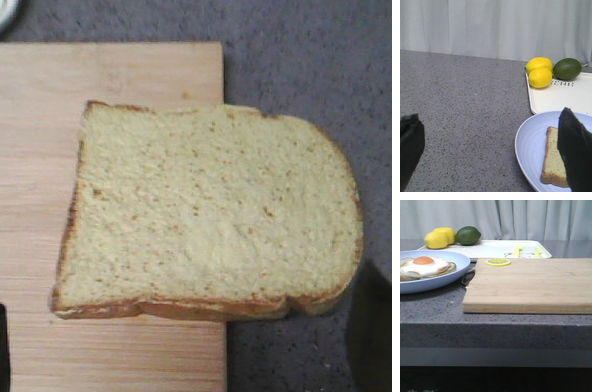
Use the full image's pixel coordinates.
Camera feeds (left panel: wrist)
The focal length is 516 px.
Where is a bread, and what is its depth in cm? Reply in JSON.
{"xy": [209, 213], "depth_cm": 25.3}
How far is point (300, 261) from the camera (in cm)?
23.9
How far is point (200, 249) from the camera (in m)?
0.244
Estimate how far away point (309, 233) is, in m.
0.246
